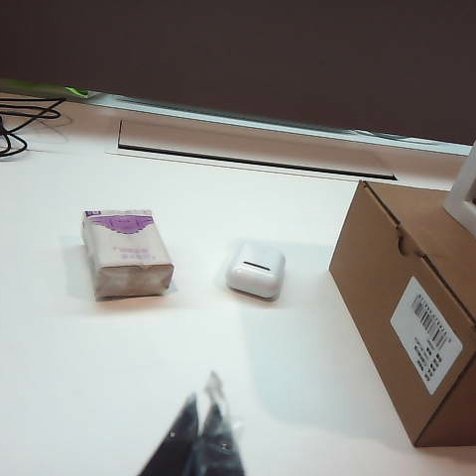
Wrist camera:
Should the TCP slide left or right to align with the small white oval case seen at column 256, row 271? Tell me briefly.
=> For the small white oval case, it's right.
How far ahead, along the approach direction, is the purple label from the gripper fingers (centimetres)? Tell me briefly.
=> I'd say 24.1 centimetres.
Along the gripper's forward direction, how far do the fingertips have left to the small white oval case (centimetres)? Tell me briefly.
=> Looks like 22.2 centimetres.
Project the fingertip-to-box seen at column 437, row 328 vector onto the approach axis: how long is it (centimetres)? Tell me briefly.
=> Around 13.3 centimetres to go.
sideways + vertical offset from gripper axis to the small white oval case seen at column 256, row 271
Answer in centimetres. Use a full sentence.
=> It's 1.4 centimetres right and 10.7 centimetres down in the gripper's frame.
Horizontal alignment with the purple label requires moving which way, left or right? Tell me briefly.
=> Easy: left.
